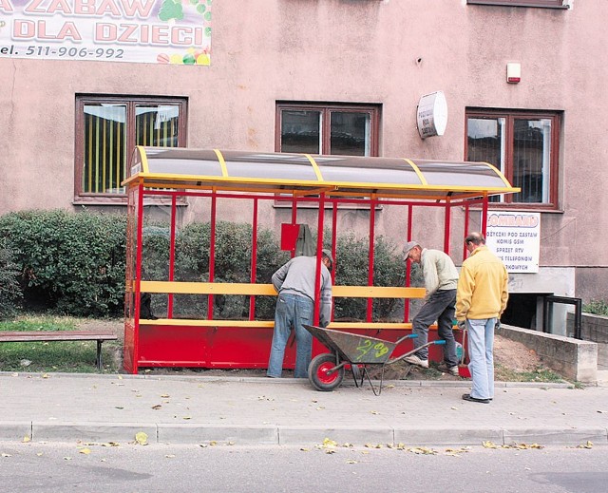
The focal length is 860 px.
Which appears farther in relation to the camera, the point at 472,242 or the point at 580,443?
the point at 472,242

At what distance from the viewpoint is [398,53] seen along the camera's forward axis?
1510 centimetres

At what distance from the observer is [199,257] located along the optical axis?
1210 cm

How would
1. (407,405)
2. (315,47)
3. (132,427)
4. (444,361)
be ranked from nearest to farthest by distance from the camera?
(132,427) < (407,405) < (444,361) < (315,47)

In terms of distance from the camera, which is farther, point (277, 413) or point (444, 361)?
point (444, 361)

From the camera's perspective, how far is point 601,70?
15758mm

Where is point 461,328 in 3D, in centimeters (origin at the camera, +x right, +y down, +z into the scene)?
(196, 102, 1079)

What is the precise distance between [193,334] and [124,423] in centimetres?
273

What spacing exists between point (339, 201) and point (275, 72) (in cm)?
453

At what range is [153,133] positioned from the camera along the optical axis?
14836 mm

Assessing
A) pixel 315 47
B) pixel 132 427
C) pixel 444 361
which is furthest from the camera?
pixel 315 47

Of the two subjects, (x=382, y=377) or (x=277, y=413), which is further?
(x=382, y=377)

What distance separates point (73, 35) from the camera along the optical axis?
14.3m

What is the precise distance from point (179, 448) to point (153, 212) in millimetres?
7522

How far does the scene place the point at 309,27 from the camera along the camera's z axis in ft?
48.8

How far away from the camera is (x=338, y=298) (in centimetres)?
1238

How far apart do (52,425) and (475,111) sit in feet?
34.5

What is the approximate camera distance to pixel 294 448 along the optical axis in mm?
7516

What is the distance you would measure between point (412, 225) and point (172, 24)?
5358 mm

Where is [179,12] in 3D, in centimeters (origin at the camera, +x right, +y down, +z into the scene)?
(-210, -393, 1452)

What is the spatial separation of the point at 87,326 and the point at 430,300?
4.92 metres

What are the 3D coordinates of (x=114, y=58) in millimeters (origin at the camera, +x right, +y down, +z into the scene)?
(-3153, -3129, 14375)

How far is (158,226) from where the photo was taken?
11.9 meters
